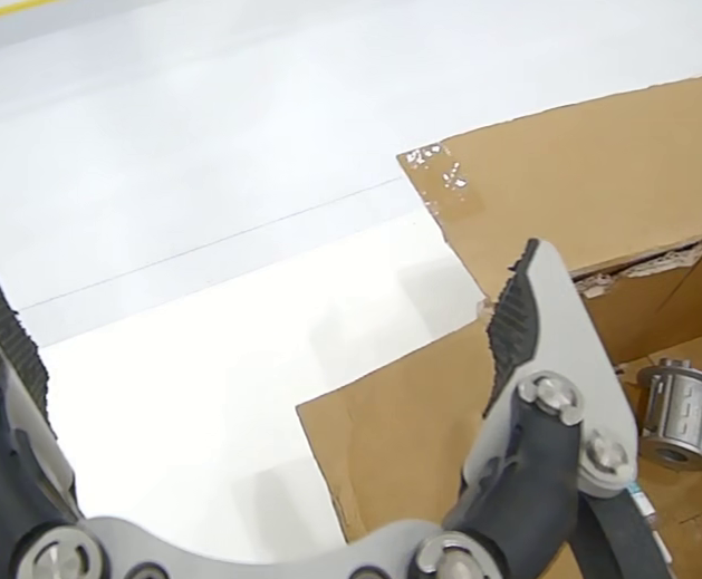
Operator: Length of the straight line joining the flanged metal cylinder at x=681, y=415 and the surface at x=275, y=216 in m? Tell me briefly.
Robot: I get 1.18 meters.
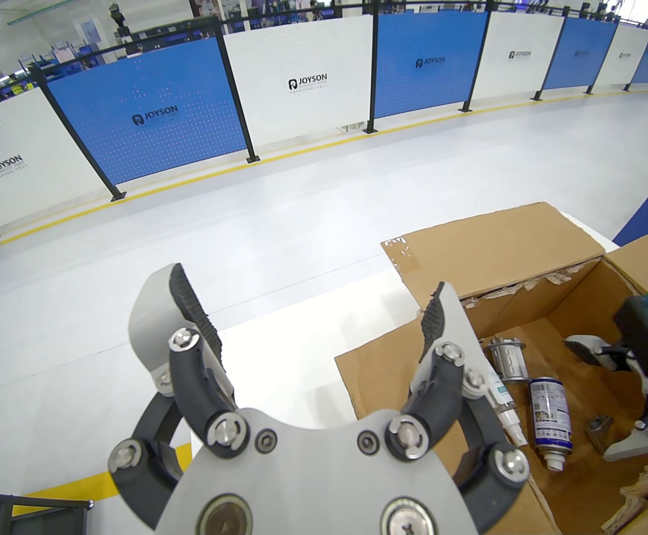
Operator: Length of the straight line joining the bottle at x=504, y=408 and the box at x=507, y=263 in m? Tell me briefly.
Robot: I get 0.19 meters.
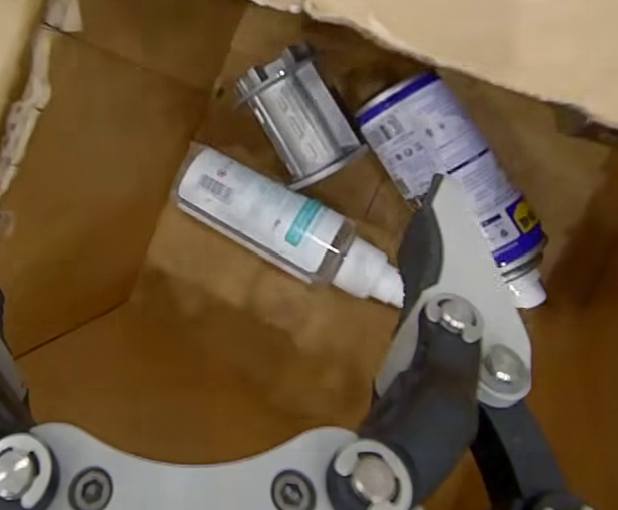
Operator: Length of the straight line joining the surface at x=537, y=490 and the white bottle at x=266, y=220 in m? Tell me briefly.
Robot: I get 0.17 meters.
